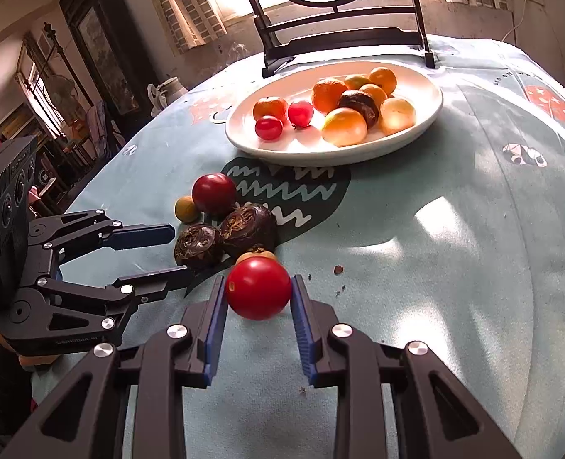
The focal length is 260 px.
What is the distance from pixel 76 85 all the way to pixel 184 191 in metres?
2.29

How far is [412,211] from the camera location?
0.17 meters

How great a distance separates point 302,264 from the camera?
0.563ft

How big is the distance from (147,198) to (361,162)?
26.1 cm

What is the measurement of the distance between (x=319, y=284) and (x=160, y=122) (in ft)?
1.62

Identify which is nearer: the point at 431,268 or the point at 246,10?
the point at 431,268

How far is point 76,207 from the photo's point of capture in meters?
0.37

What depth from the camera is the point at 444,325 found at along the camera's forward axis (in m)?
0.11

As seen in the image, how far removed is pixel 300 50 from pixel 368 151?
44.2 centimetres

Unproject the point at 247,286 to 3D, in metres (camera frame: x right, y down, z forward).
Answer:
(-0.015, 0.024, 0.105)

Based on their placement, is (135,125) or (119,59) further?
(135,125)

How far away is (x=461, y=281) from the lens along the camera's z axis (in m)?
0.12

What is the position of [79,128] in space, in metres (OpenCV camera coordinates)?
(-2.210, -1.093, 1.973)

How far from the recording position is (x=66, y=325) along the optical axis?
9.6 cm

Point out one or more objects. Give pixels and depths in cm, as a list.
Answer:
- red tomato [258,294]: 10.5 cm

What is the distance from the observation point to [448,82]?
0.27m

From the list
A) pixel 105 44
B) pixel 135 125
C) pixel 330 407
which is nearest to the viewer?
pixel 330 407

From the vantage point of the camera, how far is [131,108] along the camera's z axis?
140.3cm
